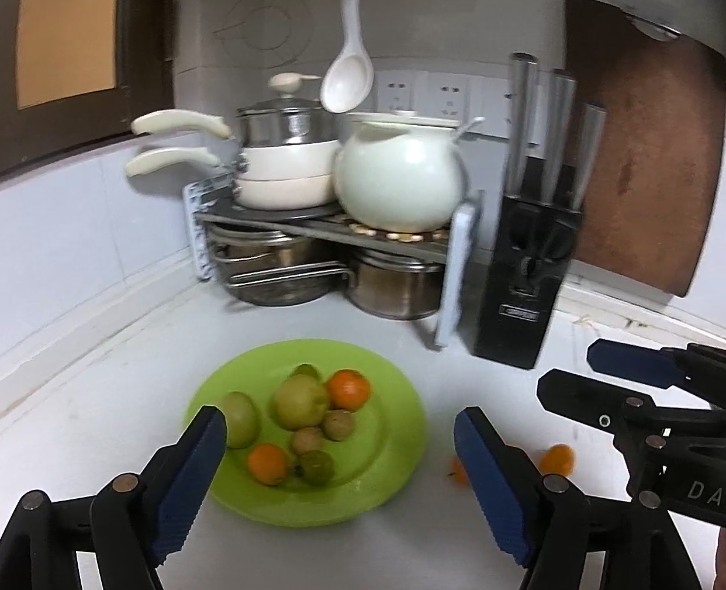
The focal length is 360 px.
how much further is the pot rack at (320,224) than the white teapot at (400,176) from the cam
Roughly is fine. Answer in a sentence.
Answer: Measured from the camera, the pot rack at (320,224) sits behind the white teapot at (400,176) by 8 cm.
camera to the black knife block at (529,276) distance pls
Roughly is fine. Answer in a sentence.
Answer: The black knife block at (529,276) is at a depth of 35 cm.
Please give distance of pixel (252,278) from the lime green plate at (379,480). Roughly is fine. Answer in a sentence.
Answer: As the crow flies, pixel (252,278) to the lime green plate at (379,480) is 29 cm.
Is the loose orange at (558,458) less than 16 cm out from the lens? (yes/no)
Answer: No
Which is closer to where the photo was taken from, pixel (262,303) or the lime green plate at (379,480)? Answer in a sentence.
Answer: Of pixel (262,303) and the lime green plate at (379,480), the one in front from the camera's view is the lime green plate at (379,480).
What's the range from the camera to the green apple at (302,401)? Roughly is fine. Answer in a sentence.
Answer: Relative to the camera, the green apple at (302,401) sits at a depth of 29 cm.
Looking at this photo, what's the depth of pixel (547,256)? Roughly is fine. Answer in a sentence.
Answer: The depth of pixel (547,256) is 32 cm.
